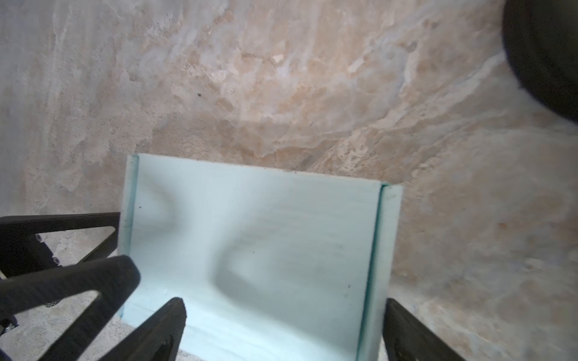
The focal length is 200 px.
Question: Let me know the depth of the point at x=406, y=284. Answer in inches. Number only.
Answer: 4.7

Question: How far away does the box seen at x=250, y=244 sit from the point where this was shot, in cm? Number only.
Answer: 10.5

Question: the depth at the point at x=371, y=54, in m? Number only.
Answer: 0.129

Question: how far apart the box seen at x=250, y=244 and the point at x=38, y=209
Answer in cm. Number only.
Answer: 28.5

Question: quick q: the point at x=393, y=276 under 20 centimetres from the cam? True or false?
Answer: True

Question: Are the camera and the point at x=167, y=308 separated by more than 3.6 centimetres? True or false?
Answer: True

